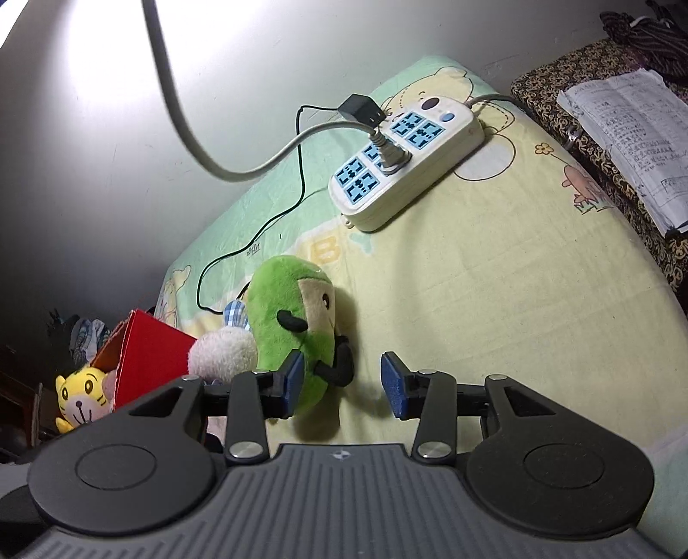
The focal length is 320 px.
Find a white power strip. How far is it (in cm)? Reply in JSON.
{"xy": [440, 130], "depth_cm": 26.6}
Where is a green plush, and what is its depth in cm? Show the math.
Pixel: (290, 296)
Edge pixels: (276, 256), (316, 403)
Size in pixels = √((316 − 276)² + (403 − 256)²) = 152 px
Actual size ≈ 11.8 cm
Depth = focal length × actual size ÷ size in pixels = 320 × 11.8 ÷ 152 = 24.8 cm
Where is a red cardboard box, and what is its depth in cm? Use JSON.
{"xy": [149, 352], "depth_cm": 29.0}
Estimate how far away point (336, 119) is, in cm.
51.0
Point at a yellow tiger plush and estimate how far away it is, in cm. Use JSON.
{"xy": [82, 400], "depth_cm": 33.0}
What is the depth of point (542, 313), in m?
0.174
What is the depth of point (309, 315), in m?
0.228
